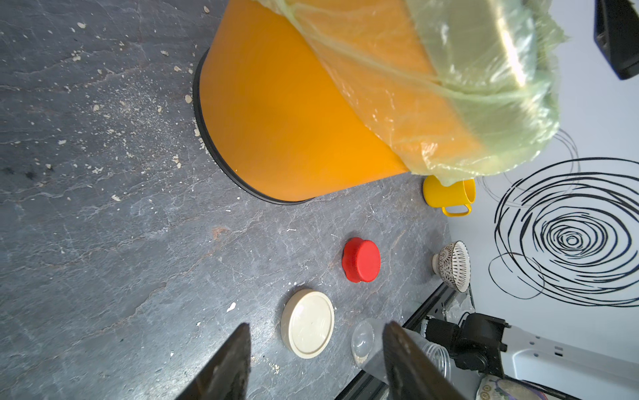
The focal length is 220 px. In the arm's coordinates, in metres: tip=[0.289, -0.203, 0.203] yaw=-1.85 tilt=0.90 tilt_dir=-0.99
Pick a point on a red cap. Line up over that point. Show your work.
Red cap: pixel (362, 259)
Spot straight below the gripper: (203, 277)
Offset right in the picture ≈ 0.231 m
Offset up in the picture ≈ 0.009 m
Picture right, in the arm's axes = (cos(yaw), sin(yaw)) = (cos(-1.85), sin(-1.85)) = (-0.276, -0.961)
Picture up, in the arm's axes = (-sin(yaw), cos(yaw)) = (0.961, -0.276)
Move = offset right · picture right + offset up · picture up = 0.231 · (-0.276, -0.961) + 0.009 · (0.961, -0.276) = (-0.055, -0.224) m
Target = tip + move = (0.289, -0.203) + (-0.055, -0.224) = (0.234, -0.427) m
Distance to move = √((-0.055)² + (-0.224)²) = 0.231 m
Lined up before moving (within 0.02 m)? 0.231 ≥ 0.02, so no
